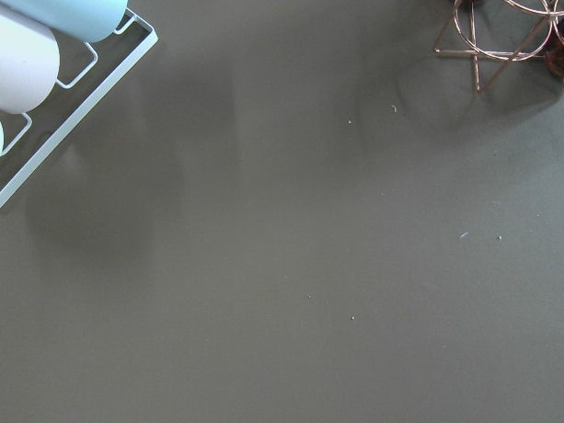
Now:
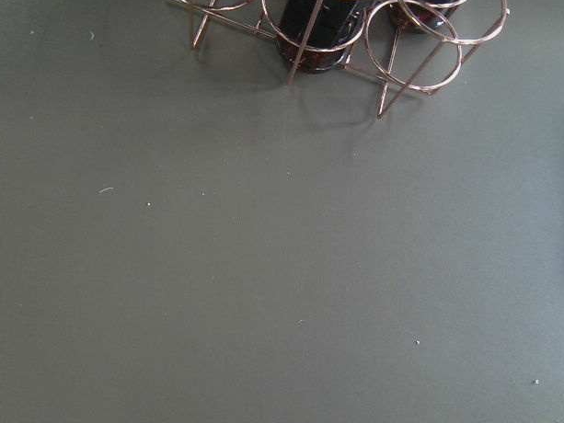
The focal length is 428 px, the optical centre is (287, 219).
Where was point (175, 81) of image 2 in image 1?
[474, 124]
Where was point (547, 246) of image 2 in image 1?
out of view
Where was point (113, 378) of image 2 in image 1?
[534, 385]
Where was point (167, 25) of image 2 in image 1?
[446, 77]
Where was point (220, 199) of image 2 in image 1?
[553, 215]
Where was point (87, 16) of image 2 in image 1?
[383, 92]
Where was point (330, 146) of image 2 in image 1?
out of view
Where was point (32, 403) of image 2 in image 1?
[485, 419]
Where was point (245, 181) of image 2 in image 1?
out of view
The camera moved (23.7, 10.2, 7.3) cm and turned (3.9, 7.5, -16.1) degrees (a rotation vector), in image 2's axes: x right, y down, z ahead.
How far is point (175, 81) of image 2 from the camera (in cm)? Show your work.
Same point in image 1: (474, 124)
Lens distortion: small
With the camera's turn undone = (474, 124) rotated by (-3.9, -7.5, 16.1) degrees = (424, 202)
Shift in x = 424 - 175 = 249 px
Pixels from centre = 424 - 287 = 137 px
Depth = (focal length × move right - pixels from centre × move ahead) / shift = (428 × 23.7 - 137 × 7.3) / 249 = (10143.6 - 1000.1) / 249 = 9143.5 / 249 = 36.7 cm
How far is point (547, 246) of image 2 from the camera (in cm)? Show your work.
Same point in image 1: out of view, so can't triangulate
Depth by eye ≈ 40.2 cm
